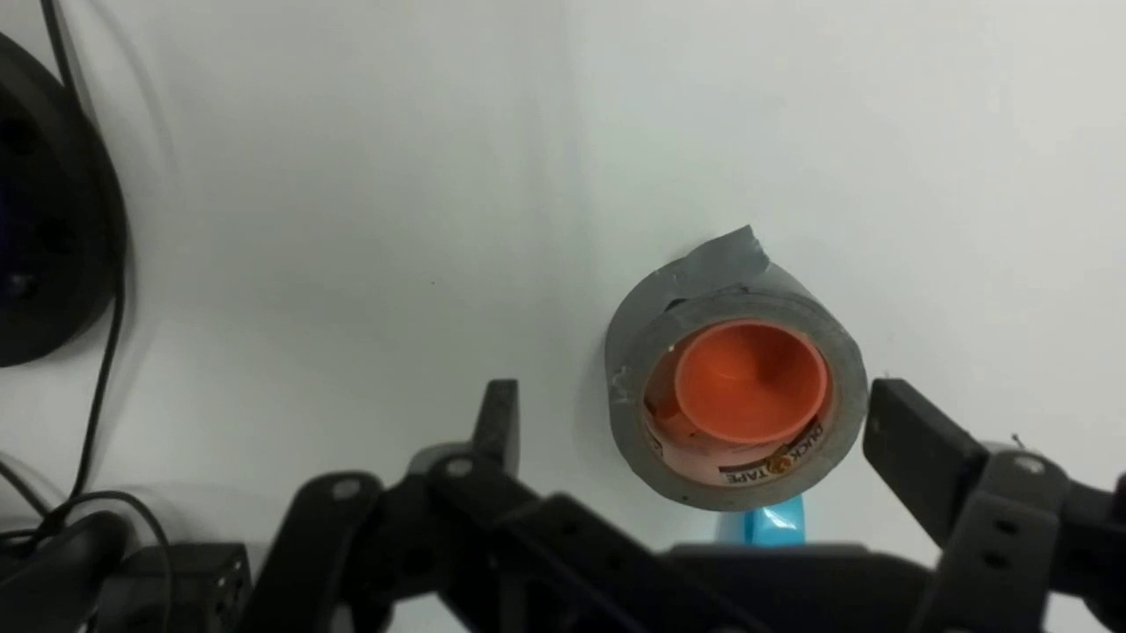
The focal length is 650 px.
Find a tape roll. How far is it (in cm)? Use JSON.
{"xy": [721, 467], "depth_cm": 27.5}
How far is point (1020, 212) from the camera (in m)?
0.28
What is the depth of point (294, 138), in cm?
27.1
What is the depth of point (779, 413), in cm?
27.0
